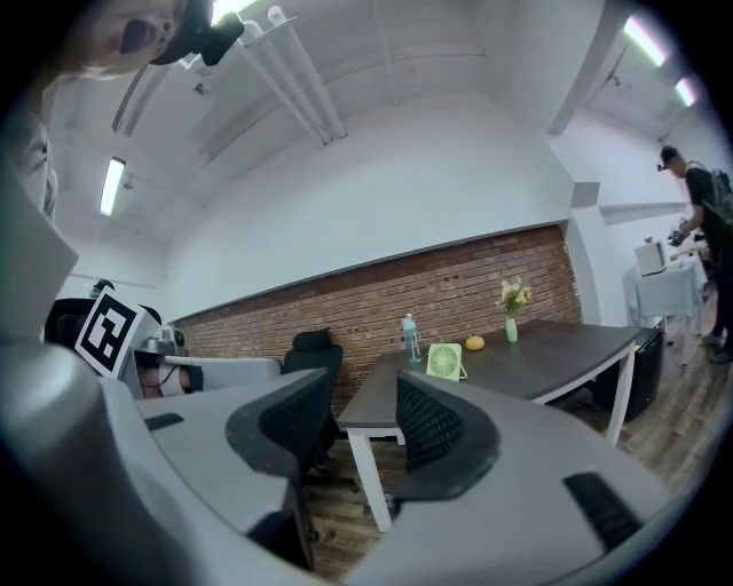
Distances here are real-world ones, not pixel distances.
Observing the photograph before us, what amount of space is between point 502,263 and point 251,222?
2.350m

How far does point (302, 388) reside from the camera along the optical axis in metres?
0.074

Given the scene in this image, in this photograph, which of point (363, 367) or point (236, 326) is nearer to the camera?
point (363, 367)

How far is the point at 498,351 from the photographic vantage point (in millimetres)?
701

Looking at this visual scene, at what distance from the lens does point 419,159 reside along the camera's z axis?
1.178m

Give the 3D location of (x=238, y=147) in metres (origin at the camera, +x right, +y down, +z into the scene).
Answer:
(-1.534, -1.752, 1.493)

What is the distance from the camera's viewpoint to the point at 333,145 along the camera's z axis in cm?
142.0

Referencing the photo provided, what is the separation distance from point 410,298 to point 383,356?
0.465 m

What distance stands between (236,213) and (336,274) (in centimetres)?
155.2

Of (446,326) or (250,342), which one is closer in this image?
(446,326)

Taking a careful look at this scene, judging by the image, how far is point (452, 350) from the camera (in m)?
0.566

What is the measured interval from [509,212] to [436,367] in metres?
1.193

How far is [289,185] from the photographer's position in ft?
4.949

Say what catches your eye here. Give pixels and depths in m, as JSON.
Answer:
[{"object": "fan", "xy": [443, 362], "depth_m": 0.574}]

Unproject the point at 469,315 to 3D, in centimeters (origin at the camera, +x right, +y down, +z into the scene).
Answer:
(75.0, 18.9, 110.7)

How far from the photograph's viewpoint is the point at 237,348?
5.545ft

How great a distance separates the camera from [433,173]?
3.732ft

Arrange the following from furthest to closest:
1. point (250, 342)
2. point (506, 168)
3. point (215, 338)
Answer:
point (215, 338)
point (250, 342)
point (506, 168)
